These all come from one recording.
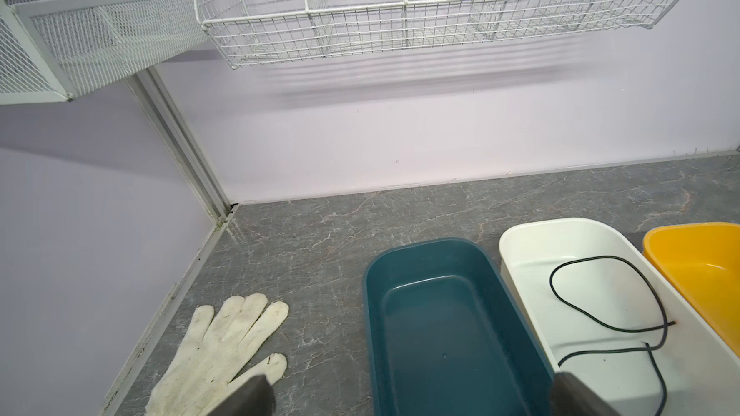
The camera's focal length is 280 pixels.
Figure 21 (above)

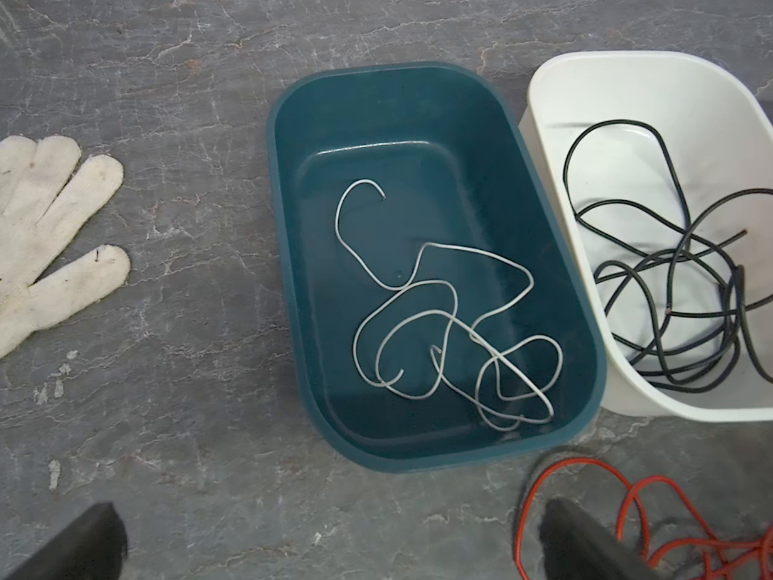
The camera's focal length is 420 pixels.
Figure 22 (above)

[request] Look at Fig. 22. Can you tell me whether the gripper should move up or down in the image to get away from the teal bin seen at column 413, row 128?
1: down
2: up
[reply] 1
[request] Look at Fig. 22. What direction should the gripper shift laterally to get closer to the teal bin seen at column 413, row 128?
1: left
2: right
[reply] 2
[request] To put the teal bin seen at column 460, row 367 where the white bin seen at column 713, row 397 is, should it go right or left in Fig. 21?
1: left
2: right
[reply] 2
